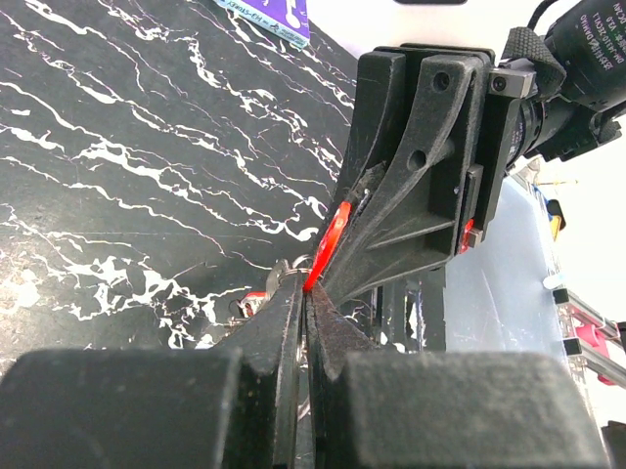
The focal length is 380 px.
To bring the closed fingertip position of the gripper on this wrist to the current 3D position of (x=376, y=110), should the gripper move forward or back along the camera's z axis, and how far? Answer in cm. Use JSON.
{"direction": "forward", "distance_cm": 3.2}

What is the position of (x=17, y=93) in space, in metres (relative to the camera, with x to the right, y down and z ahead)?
(-0.222, -0.111, 0.292)

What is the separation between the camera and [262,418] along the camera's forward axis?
0.173 ft

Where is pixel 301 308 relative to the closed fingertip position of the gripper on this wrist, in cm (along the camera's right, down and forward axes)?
(0.0, 0.4, -2.5)

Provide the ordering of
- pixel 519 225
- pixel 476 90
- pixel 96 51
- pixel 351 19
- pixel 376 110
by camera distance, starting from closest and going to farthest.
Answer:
pixel 476 90 < pixel 376 110 < pixel 96 51 < pixel 351 19 < pixel 519 225

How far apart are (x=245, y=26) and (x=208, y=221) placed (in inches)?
11.60

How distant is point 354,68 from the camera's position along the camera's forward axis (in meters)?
0.631

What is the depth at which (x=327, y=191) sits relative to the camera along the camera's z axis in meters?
0.473

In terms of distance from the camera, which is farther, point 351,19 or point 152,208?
point 351,19

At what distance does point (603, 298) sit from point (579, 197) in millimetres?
627

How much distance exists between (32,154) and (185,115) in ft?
0.470

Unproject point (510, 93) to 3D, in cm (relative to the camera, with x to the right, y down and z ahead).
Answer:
(8.4, -5.9, 15.6)

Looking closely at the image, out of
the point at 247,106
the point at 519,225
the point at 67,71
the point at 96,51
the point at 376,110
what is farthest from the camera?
the point at 519,225

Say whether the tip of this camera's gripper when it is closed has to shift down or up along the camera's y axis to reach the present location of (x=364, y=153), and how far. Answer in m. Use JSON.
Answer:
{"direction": "up", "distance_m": 0.059}

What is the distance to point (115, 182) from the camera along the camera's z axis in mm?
314

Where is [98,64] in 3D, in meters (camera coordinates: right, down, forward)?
(-0.188, -0.156, 0.344)

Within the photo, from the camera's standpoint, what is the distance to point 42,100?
30.2 centimetres

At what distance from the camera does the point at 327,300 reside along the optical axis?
116mm

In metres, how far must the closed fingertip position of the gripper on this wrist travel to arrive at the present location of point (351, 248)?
0.036

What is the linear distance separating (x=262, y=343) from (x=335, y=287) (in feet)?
0.317

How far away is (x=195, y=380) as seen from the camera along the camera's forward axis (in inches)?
1.26

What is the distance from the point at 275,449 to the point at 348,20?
2.278 ft

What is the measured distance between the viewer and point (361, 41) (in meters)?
0.653

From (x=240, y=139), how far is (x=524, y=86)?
0.312 m

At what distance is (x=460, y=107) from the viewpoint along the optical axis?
0.156 metres

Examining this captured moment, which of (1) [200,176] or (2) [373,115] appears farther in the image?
(1) [200,176]

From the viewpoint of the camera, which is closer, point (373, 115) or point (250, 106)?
point (373, 115)
